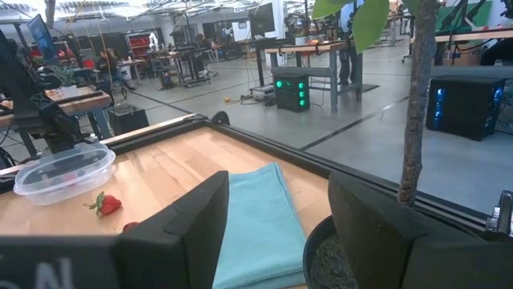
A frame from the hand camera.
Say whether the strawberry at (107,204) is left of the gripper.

Yes.

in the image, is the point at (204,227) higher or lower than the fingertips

In the image, the point at (204,227) appears lower than the fingertips.

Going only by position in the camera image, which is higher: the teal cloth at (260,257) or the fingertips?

The fingertips are higher in the camera image.

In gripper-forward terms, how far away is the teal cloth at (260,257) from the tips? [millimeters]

138 millimeters more.

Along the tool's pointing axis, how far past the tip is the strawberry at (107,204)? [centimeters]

28.5 centimeters.

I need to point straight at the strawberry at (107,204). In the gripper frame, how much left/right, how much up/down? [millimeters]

It's 267 millimeters to the left and 198 millimeters down.

